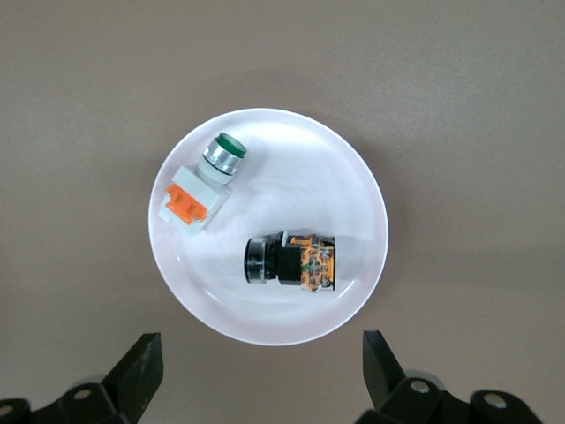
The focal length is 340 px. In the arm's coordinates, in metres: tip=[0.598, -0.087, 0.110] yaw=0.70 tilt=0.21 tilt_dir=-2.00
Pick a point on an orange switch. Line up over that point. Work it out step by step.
Orange switch: pixel (290, 261)
Where the gripper would land: (291, 271)
Gap right in the picture ≈ -0.001 m
Gap up in the picture ≈ 0.007 m
Picture right, in the arm's axes = (cos(yaw), sin(yaw)) = (cos(0.70), sin(0.70)) = (0.765, 0.644)
Picture up, in the arm's axes = (-sin(yaw), cos(yaw)) = (-0.644, 0.765)
Move = gap right × picture right + gap up × picture up = -0.001 × (0.765, 0.644) + 0.007 × (-0.644, 0.765) = (-0.005, 0.005) m
New position = tip + move = (0.598, -0.087) + (-0.005, 0.005) = (0.593, -0.082) m
Length of the move = √((-0.005)² + 0.005²) = 0.007 m
Already lined up (within 0.02 m)? 0.007 < 0.02, so yes
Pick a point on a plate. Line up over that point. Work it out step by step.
Plate: pixel (291, 158)
Where the gripper would land: (291, 271)
Gap right in the picture ≈ -0.003 m
Gap up in the picture ≈ 0.080 m
Picture right, in the arm's axes = (cos(yaw), sin(yaw)) = (cos(0.70), sin(0.70)) = (0.765, 0.644)
Picture up, in the arm's axes = (-sin(yaw), cos(yaw)) = (-0.644, 0.765)
Move = gap right × picture right + gap up × picture up = -0.003 × (0.765, 0.644) + 0.080 × (-0.644, 0.765) = (-0.054, 0.059) m
New position = tip + move = (0.598, -0.087) + (-0.054, 0.059) = (0.544, -0.028) m
Length of the move = √((-0.054)² + 0.059²) = 0.080 m
Already lined up (within 0.02 m)? 0.080 ≥ 0.02, so no
